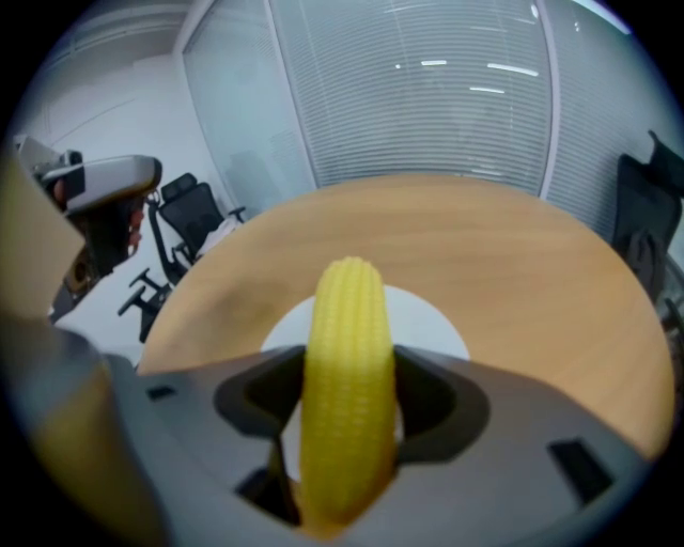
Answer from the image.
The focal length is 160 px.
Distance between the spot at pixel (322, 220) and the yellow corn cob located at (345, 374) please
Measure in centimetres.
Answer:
31 centimetres
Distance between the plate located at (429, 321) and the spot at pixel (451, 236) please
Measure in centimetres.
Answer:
15 centimetres
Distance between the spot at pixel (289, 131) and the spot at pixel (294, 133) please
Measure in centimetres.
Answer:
5 centimetres
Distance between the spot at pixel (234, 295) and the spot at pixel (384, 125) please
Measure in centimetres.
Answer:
75 centimetres
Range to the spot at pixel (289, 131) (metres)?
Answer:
0.67 metres
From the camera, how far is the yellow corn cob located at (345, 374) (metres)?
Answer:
0.08 metres
